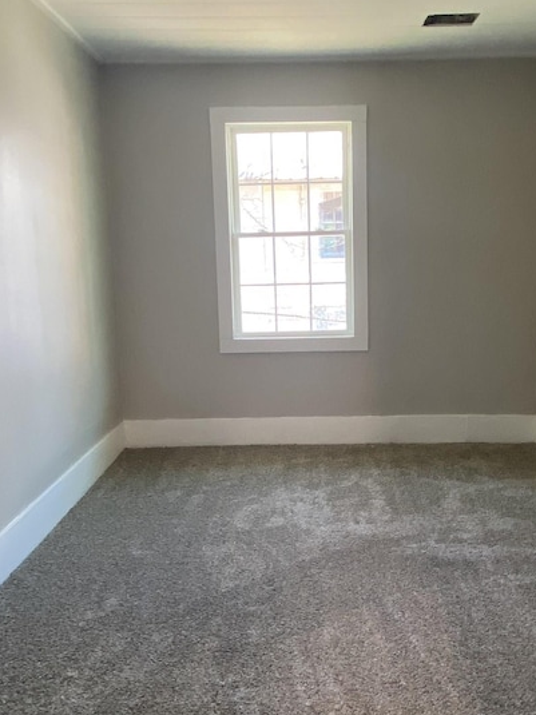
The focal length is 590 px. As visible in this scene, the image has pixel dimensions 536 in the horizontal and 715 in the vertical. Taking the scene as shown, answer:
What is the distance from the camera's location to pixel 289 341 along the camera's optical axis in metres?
3.73

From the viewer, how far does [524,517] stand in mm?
2679

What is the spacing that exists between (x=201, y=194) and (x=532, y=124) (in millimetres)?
2047

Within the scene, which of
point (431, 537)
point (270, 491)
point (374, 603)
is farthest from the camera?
point (270, 491)

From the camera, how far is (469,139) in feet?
11.4

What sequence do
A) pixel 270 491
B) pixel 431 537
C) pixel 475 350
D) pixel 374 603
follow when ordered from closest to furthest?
pixel 374 603, pixel 431 537, pixel 270 491, pixel 475 350

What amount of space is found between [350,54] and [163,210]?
4.72ft

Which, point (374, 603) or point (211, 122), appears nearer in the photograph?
point (374, 603)

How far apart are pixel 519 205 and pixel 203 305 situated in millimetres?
2041

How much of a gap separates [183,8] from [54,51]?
68 centimetres

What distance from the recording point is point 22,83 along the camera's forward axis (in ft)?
8.28

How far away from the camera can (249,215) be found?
375cm

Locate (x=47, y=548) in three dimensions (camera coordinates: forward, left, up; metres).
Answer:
(2.61, 0.94, -0.82)

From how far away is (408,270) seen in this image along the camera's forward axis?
11.9ft

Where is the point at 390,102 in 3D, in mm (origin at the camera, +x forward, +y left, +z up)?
(3477, -744, 1540)

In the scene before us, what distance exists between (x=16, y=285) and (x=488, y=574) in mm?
2191

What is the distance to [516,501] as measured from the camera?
285 cm

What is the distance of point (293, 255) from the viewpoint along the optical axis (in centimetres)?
376

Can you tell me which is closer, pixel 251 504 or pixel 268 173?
pixel 251 504

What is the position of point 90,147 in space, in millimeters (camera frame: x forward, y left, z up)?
(3360, 1001, 1191)

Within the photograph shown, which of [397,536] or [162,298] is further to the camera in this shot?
[162,298]

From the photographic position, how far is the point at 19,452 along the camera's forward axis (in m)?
2.51

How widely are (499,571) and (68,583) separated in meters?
1.65
